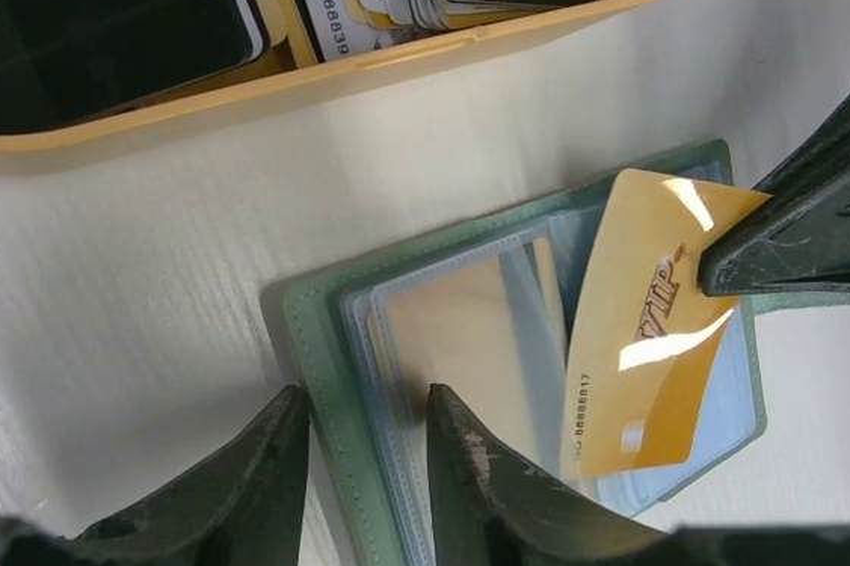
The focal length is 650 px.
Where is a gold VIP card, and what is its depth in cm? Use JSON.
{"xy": [649, 325], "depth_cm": 17.9}
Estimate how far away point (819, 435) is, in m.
0.251
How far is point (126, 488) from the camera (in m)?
0.135
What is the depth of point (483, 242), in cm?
16.6
